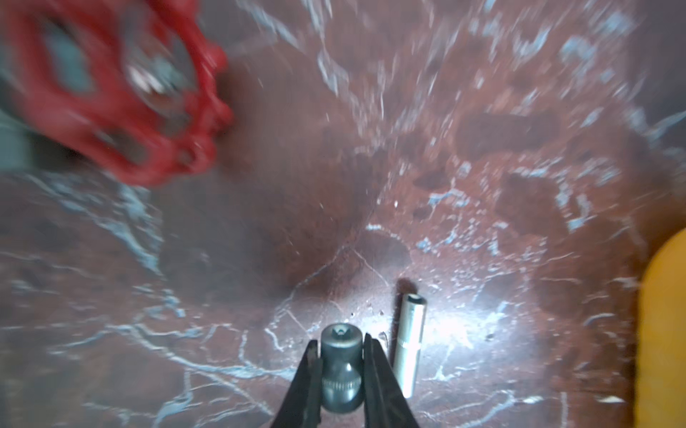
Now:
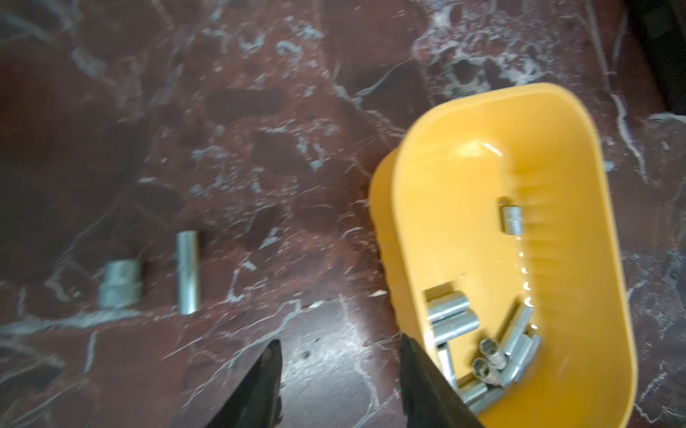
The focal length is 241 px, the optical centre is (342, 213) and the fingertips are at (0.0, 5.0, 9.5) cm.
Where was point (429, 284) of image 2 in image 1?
out of view
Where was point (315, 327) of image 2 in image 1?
[524, 423]
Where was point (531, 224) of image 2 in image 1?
out of view
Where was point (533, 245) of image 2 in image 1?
out of view
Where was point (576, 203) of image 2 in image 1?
out of view
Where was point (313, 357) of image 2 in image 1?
out of view
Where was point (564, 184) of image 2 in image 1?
out of view
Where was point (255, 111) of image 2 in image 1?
[514, 145]
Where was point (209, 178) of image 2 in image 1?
[443, 231]
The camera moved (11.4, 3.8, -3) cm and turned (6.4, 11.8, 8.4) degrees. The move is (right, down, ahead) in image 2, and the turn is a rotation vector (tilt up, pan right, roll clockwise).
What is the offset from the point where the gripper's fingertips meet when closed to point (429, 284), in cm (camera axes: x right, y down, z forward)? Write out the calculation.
Same point in image 1: out of view, so can't triangulate
Depth ≈ 20.1 cm
Right of the camera ≈ 7.2 cm
Down from the camera ≈ 5.5 cm
Offset = (right, down, depth) - fingertips = (7.2, 5.5, 20.1) - (0.0, 5.0, 9.5) = (7.2, 0.5, 10.6) cm
If I closed now, would that point be between the fingertips? no
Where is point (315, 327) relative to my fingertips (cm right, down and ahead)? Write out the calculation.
Same point in image 1: (524, 423)
Lens distortion: small
Corrected for the turn = (524, 423) rotated by (-6.4, -11.8, -8.4) degrees = (496, 415)
Parallax in x = 496 - 315 = 181 px
Pixels from centre = 496 - 342 = 154 px
Depth = (focal length * move right - pixels from centre * move ahead) / parallax = (241 * 11.4 - 154 * (-3)) / 181 = (2747.4 - (-462)) / 181 = 3209.4 / 181 = 17.7 cm
Right of the camera ≈ -2.0 cm
Down from the camera ≈ 7.9 cm
Offset = (right, down, depth) - fingertips = (-2.0, 7.9, 17.7) - (0.0, 5.0, 9.5) = (-2.0, 2.9, 8.2) cm
If I closed now, would that point be between the fingertips? no
